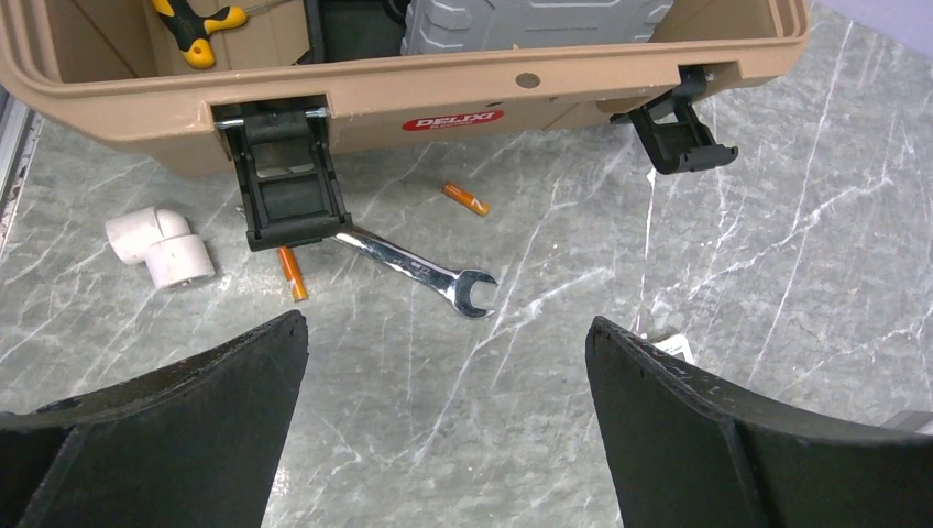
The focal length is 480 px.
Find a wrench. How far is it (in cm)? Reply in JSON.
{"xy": [451, 283], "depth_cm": 40.1}
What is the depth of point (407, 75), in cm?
22.8
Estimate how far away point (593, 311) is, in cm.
44.9
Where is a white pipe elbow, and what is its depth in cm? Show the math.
Pixel: (150, 237)
Endpoints: (146, 208), (171, 285)
Size in pixels = √((171 - 146)² + (285 - 208)²) = 81 px
True size ≈ 5.6 cm
Depth = focal length · true size / size in pixels = 480 · 5.6 / 81 = 33.2 cm
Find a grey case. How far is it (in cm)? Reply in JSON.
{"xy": [451, 24], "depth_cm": 29.3}
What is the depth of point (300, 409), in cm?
36.3
